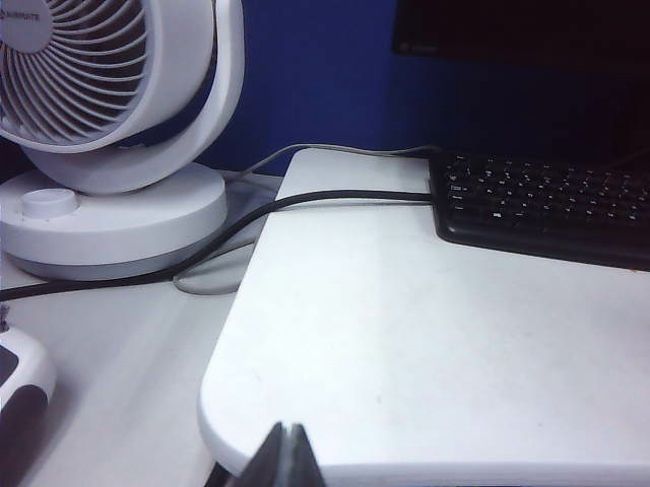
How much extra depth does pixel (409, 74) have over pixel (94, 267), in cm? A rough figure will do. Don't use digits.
twenty centimetres
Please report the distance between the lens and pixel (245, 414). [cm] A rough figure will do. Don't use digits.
twenty-one centimetres
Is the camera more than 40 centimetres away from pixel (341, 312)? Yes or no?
no
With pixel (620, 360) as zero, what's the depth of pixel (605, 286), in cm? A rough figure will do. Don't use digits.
eight centimetres
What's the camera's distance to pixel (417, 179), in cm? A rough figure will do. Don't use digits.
fifty-one centimetres
